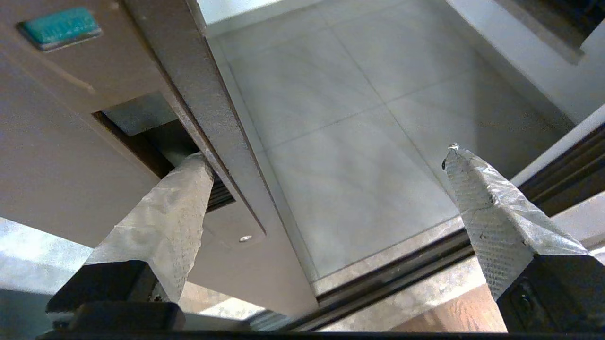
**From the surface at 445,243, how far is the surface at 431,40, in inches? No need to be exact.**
44 in

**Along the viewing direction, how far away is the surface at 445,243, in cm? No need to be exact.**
121 cm

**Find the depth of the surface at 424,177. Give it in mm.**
1369 mm

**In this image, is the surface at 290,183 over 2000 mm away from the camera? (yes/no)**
no

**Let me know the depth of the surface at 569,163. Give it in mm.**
761 mm

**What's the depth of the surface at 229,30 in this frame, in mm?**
1798 mm

